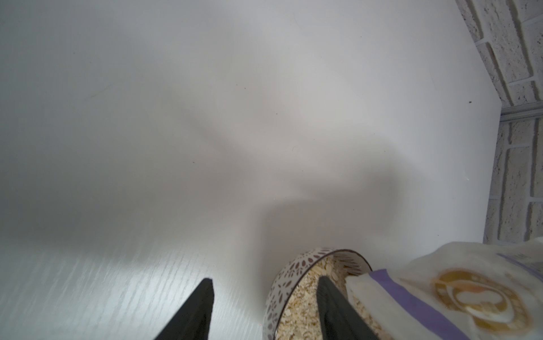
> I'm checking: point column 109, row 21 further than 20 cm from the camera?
Nope.
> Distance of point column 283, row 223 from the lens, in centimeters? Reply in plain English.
Seen from the camera, point column 283, row 223 lies at a depth of 18.6 cm.
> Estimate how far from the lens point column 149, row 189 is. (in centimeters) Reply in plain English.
By my estimate, point column 149, row 189 is 13.5 cm from the camera.
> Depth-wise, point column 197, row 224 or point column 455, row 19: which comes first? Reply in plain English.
Point column 197, row 224 and point column 455, row 19 differ in depth, and the closer of them is point column 197, row 224.
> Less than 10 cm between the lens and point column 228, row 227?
Nope.
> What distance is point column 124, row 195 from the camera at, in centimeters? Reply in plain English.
From the lens, point column 124, row 195 is about 12.8 cm away.
